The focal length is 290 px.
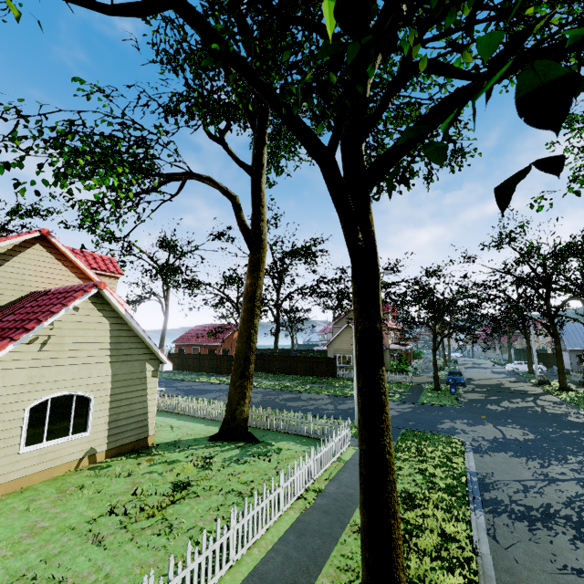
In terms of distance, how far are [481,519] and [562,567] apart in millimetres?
1796

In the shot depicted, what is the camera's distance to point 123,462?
35.3 ft

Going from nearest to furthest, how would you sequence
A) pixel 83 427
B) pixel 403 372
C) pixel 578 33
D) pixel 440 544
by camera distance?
pixel 578 33 < pixel 440 544 < pixel 83 427 < pixel 403 372

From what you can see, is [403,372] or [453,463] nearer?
[453,463]

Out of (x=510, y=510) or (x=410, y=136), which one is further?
(x=510, y=510)

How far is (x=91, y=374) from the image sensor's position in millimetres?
10773

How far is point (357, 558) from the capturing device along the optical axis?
6293mm

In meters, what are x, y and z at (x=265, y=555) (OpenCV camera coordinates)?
(-0.57, 5.73, 6.35)

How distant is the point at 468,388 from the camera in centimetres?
2847

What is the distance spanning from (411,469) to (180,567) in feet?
28.5

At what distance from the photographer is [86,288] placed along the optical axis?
1069 centimetres

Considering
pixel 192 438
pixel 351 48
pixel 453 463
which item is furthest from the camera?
pixel 192 438

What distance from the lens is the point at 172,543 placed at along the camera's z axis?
6570 millimetres

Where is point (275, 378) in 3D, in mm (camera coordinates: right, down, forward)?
(-1957, 9994, 33844)

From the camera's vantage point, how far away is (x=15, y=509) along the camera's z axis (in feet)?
25.5

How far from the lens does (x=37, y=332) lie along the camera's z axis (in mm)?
9477

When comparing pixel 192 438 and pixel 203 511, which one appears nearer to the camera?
pixel 203 511

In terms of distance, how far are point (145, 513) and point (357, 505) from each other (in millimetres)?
5673

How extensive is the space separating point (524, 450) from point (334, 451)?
857 cm

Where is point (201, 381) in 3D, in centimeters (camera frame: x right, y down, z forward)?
(-997, 987, 3206)

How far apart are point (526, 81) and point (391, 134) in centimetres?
1681

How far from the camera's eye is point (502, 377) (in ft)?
120

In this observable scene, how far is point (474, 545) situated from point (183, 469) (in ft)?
29.2
